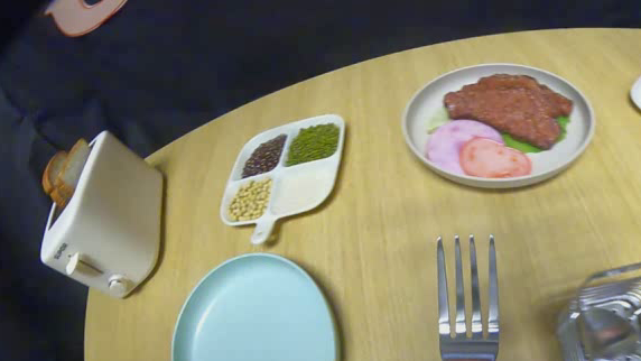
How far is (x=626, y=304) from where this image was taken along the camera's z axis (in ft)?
0.59

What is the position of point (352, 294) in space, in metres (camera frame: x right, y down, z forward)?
(0.026, 0.116, 0.318)

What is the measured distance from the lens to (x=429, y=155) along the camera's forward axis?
0.36 meters

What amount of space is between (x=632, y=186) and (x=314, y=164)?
1.136 ft

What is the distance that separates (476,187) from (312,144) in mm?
218

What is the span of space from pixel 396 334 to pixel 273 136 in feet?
1.20

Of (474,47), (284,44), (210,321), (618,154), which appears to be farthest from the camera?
(284,44)

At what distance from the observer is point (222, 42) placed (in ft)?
2.13

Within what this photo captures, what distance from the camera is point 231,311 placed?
36.3 centimetres

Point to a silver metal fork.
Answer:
[467, 322]

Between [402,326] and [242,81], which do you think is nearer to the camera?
[402,326]

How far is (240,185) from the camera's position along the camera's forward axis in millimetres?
486

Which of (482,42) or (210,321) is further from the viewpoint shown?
(482,42)

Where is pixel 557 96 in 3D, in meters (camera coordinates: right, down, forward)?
(0.241, -0.122, 0.338)

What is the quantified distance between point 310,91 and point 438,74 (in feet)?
0.69

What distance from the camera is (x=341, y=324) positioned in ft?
1.00

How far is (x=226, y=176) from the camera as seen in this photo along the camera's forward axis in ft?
1.78

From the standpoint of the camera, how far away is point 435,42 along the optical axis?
1.991 ft

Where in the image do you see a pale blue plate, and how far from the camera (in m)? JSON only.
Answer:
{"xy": [256, 350], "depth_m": 0.323}
